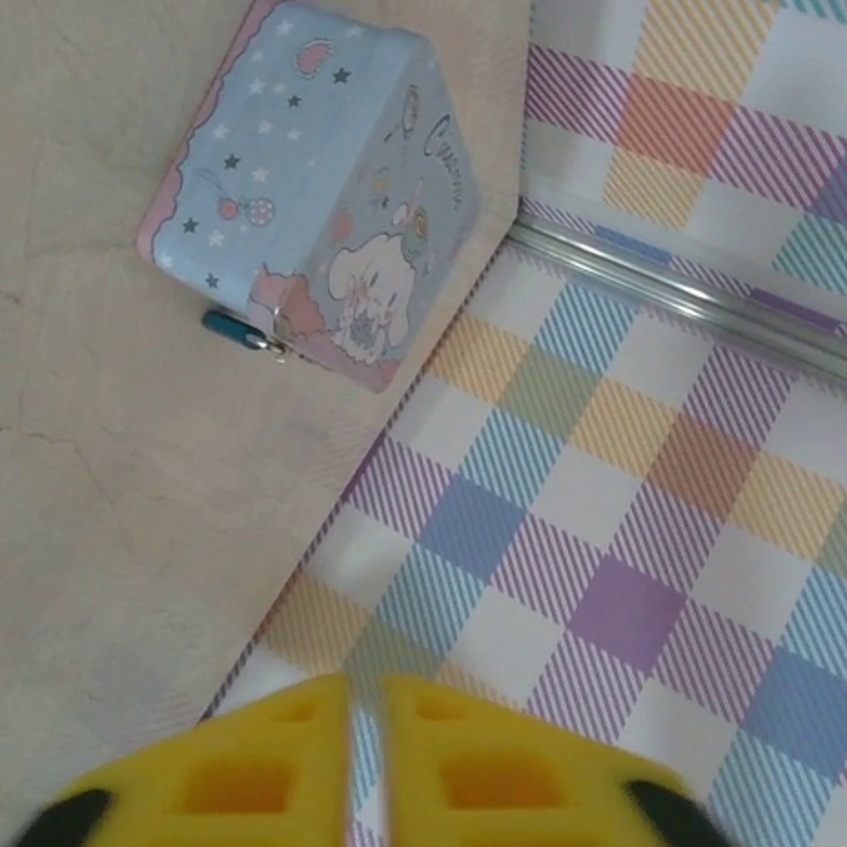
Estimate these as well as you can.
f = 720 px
required lateral move for the light-blue rectangular cartoon-printed tin box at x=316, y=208 = left
the light-blue rectangular cartoon-printed tin box forward separation from the fingertips along the tool axis (millimeters) = 213
Fingers up or down in cam image for the light-blue rectangular cartoon-printed tin box = up
